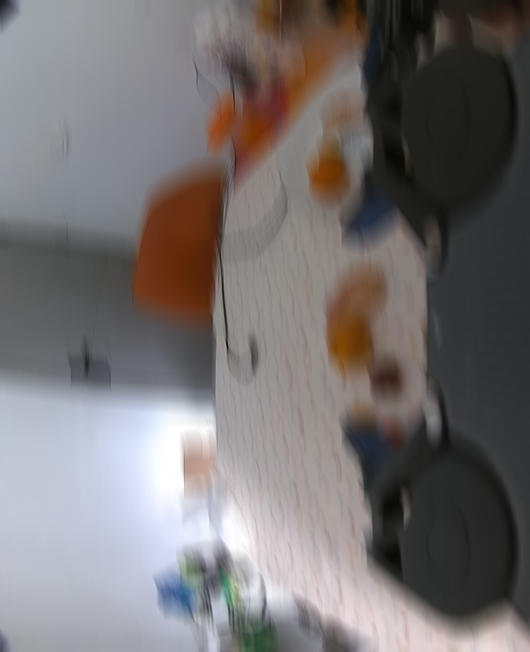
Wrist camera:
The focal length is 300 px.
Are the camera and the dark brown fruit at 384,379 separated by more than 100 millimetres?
yes
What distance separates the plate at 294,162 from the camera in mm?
approx. 348 millimetres
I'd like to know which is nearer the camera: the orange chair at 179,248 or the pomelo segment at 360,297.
the pomelo segment
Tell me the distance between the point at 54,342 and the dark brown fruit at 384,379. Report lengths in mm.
approx. 1684 millimetres
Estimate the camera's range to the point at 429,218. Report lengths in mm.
approx. 60 millimetres
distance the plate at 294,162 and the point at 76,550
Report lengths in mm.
approx. 1947 millimetres
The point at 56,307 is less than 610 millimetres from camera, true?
no
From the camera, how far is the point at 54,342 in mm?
approx. 1331 millimetres
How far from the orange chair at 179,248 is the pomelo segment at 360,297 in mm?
approx. 674 millimetres
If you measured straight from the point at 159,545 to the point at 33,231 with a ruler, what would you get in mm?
approx. 1999 millimetres
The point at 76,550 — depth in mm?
approx. 1064 millimetres
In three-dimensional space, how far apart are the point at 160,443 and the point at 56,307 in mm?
approx. 961 millimetres
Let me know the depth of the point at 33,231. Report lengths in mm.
approx. 1333 millimetres
